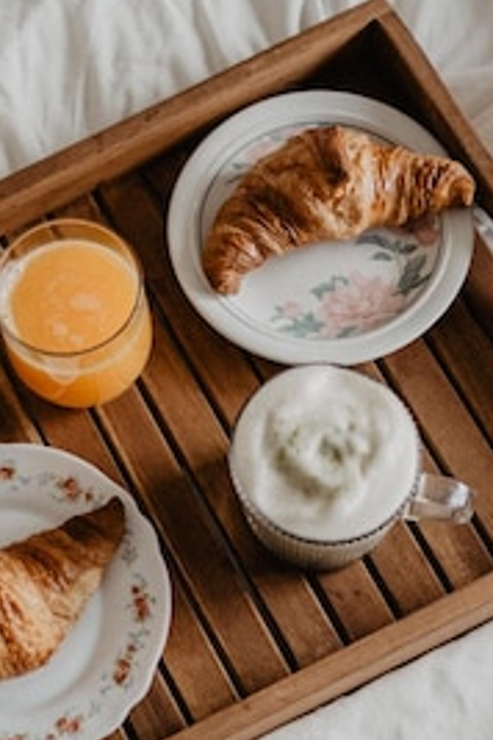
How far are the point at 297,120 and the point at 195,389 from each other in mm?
245

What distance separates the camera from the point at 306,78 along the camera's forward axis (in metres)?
1.45

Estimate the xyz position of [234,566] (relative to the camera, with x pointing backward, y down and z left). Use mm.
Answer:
(-1277, 147, 9)

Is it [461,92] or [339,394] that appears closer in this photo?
[339,394]

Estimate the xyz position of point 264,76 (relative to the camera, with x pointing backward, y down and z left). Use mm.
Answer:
(-1415, -240, -14)

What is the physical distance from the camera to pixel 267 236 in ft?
4.39

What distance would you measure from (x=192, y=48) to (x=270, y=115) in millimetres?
124

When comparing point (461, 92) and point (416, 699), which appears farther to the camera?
point (461, 92)

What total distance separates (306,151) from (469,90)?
8.1 inches

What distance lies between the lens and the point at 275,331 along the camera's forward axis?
1.35m

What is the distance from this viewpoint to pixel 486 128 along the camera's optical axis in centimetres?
147

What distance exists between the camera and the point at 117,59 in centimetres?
148

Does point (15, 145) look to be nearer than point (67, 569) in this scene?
No

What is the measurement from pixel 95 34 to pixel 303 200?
28cm

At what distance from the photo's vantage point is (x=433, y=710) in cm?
126

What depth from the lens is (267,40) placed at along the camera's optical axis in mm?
1502

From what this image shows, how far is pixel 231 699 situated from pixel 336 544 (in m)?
0.15

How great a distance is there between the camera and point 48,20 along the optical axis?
1.50 meters

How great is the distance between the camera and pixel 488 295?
1373mm

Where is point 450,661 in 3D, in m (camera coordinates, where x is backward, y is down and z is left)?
(-1.28, 0.22, -0.15)

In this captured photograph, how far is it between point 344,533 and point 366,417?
0.09m
